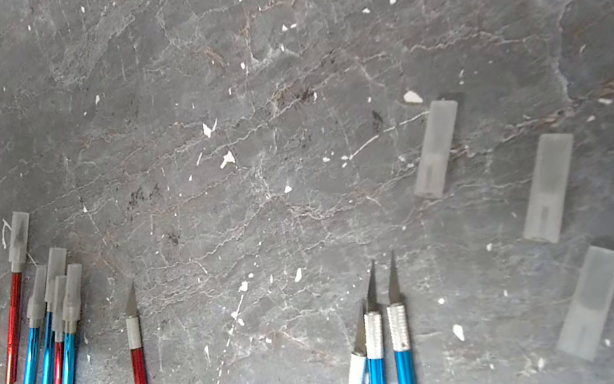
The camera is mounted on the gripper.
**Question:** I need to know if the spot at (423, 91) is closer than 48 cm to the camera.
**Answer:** yes

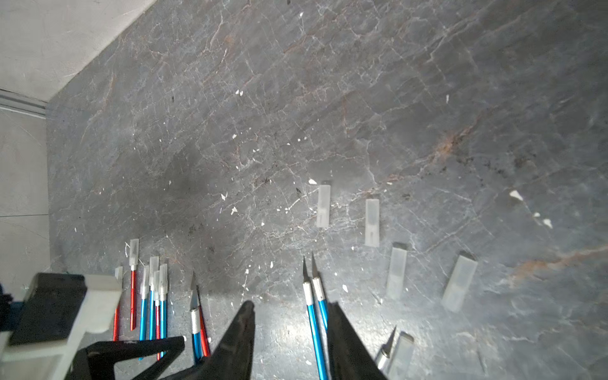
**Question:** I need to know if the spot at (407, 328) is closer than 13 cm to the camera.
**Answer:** no

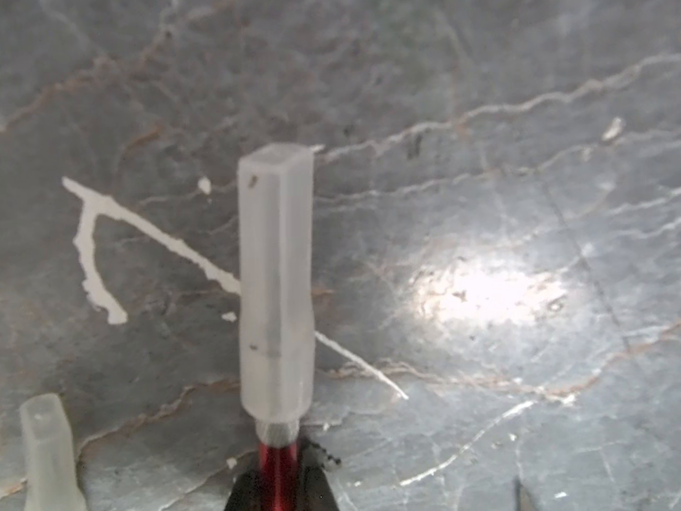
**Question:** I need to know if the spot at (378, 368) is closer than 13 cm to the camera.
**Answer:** yes

